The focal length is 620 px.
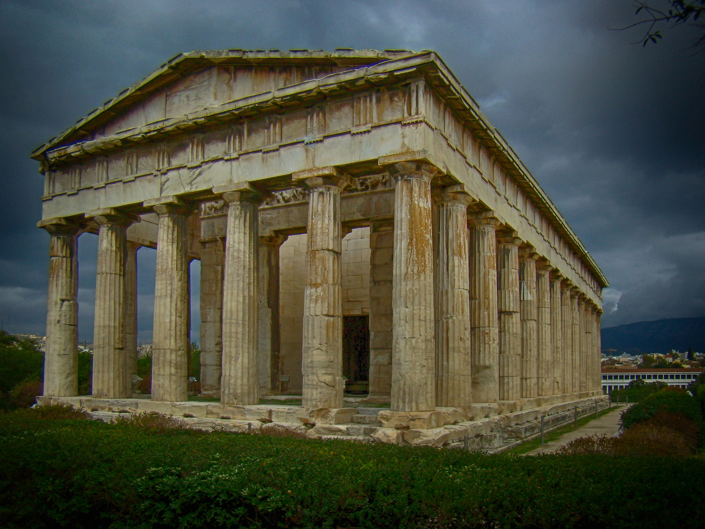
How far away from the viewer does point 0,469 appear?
1053 centimetres

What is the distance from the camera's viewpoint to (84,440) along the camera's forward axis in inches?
444

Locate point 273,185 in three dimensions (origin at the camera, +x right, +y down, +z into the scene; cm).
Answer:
(-220, -220, 1742)

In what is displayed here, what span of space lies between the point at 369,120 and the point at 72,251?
12.5 m

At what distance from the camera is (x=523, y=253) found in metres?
24.3

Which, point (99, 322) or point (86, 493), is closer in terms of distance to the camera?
point (86, 493)

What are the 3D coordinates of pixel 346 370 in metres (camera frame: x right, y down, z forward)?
(-0.22, 4.12, 24.31)

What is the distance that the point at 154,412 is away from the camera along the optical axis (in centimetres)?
1694

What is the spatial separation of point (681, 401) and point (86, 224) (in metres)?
21.2

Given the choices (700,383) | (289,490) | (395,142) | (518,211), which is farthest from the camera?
(700,383)

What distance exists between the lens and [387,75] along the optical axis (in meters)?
14.7

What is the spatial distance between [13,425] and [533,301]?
18223mm

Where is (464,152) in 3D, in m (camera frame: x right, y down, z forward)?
(3.08, -3.08, 17.12)

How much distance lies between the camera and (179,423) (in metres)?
15.8

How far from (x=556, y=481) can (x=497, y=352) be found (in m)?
11.9

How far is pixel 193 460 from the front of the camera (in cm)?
906

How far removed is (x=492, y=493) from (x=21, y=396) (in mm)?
26231

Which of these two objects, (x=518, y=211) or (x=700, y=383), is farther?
(x=700, y=383)

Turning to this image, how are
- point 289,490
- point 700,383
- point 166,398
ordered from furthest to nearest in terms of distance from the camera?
point 700,383
point 166,398
point 289,490

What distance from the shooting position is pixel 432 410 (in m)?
14.2

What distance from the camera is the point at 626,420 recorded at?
18938 mm

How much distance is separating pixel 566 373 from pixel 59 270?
23534mm
